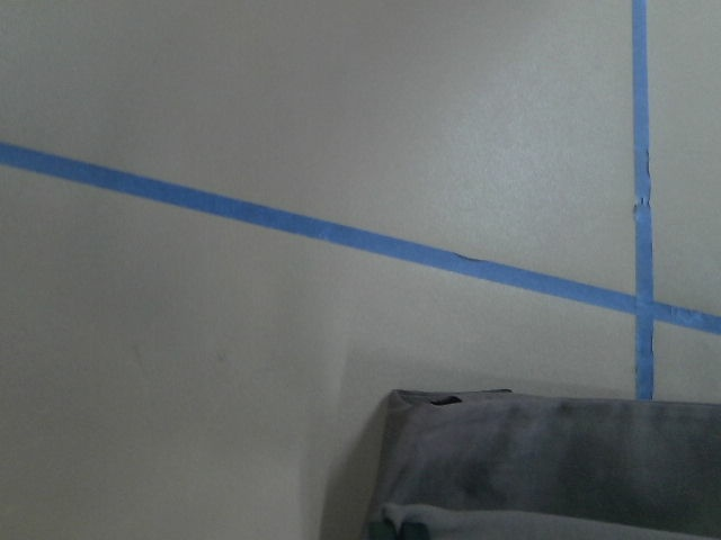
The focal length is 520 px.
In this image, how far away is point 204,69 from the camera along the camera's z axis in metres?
0.261

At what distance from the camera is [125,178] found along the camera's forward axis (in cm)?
23.8

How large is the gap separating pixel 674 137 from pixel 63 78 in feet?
1.081

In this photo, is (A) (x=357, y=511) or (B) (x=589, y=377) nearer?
(A) (x=357, y=511)

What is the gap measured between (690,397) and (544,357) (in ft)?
0.258

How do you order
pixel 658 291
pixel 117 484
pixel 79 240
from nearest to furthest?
pixel 117 484 → pixel 79 240 → pixel 658 291

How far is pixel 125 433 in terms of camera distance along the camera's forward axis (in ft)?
0.682

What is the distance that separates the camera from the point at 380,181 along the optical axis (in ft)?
0.854

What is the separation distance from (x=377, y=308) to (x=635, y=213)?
156 millimetres

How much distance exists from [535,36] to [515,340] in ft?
0.603

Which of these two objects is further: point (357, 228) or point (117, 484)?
point (357, 228)

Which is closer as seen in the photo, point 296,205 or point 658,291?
point 296,205

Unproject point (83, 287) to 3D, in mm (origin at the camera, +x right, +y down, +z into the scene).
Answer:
(-117, 6, 221)

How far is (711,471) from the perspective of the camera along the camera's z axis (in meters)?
0.244

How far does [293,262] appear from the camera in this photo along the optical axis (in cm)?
24.1

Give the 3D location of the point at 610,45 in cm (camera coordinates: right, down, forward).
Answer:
(15.1, -13.9, 31.8)

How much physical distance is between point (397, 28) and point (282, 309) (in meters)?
0.171

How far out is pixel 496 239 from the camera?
0.264m

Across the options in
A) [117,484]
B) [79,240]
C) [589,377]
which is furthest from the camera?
[589,377]

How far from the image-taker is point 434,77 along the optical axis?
285mm

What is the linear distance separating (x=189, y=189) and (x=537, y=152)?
0.182 meters

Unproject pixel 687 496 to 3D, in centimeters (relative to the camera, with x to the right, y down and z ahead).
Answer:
(15.0, 10.3, 23.9)

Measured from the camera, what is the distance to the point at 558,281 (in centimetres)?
26.3
